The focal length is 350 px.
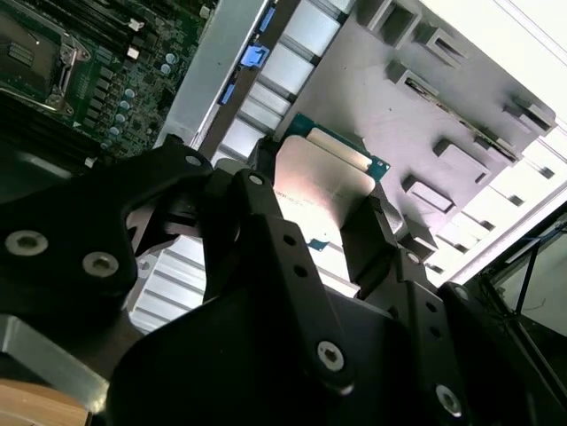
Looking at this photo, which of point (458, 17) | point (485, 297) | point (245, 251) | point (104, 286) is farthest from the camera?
point (485, 297)

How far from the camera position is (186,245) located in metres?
0.421

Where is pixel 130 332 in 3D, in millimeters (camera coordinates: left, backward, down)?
(29, -66, 23)

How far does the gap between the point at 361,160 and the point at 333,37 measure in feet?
0.625

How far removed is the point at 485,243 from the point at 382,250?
13.90 inches

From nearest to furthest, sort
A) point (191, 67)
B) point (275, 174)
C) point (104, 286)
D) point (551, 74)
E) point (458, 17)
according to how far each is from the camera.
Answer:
point (104, 286), point (275, 174), point (191, 67), point (458, 17), point (551, 74)

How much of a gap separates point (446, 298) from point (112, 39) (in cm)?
31.0

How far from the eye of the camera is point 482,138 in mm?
330

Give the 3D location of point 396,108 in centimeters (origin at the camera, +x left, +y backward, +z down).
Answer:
(-10.6, -32.4, -9.5)

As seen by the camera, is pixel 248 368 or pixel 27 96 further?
pixel 27 96

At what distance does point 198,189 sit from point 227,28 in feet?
0.265

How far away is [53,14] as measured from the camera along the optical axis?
0.277m

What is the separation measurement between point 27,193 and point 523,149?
0.467 m

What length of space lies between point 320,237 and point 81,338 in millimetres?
111

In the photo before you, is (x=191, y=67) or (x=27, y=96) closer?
(x=191, y=67)

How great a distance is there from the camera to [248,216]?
0.314 feet

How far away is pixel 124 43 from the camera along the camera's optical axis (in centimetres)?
28.6

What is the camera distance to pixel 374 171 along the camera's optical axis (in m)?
0.158

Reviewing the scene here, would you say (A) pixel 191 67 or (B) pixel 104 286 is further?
(A) pixel 191 67

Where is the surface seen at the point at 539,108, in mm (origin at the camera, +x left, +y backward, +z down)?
(-234, -316, -93)

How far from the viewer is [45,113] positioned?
0.320 metres

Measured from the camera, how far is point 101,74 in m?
0.300

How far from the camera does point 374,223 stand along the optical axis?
0.138m
